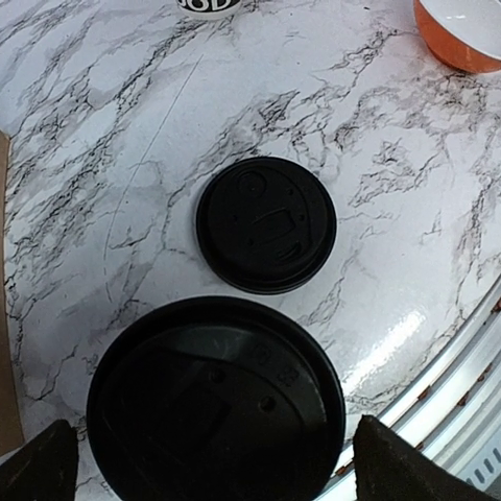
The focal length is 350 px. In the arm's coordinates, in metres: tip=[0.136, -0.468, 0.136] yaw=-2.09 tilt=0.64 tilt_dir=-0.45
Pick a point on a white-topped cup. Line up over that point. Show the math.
White-topped cup: at (203, 10)
Spot straight below the gripper: (214, 438)
Offset right in the picture ~ -0.010 m
Offset up in the picture ~ 0.301 m
Picture right, in the arm's axes = (cos(yaw), sin(yaw)) = (cos(-2.09), sin(-2.09)) = (-0.496, -0.868)
Picture up, in the arm's axes = (-sin(yaw), cos(yaw)) = (0.868, -0.496)
Move = offset right * picture right + offset up * picture up = -0.010 * (-0.496, -0.868) + 0.301 * (0.868, -0.496) = (0.266, -0.141) m
New position = tip + move = (0.136, -0.468) + (0.266, -0.141) = (0.402, -0.609) m
Length of the move = sqrt(0.266**2 + (-0.141)**2) = 0.301 m
Lined up before the move (within 0.02 m)? 0.301 >= 0.02, so no
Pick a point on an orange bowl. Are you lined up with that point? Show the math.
Orange bowl: at (472, 36)
Spot straight below the gripper: (214, 438)
Offset right in the picture ~ 0.248 m
Offset up in the picture ~ 0.281 m
Picture right, in the arm's axes = (cos(yaw), sin(yaw)) = (cos(-2.09), sin(-2.09)) = (-0.496, -0.868)
Picture up, in the arm's axes = (-sin(yaw), cos(yaw)) = (0.868, -0.496)
Move = offset right * picture right + offset up * picture up = 0.248 * (-0.496, -0.868) + 0.281 * (0.868, -0.496) = (0.121, -0.355) m
New position = tip + move = (0.136, -0.468) + (0.121, -0.355) = (0.257, -0.823) m
Length of the move = sqrt(0.121**2 + (-0.355)**2) = 0.375 m
Lined up (within 0.02 m)? 0.375 >= 0.02, so no
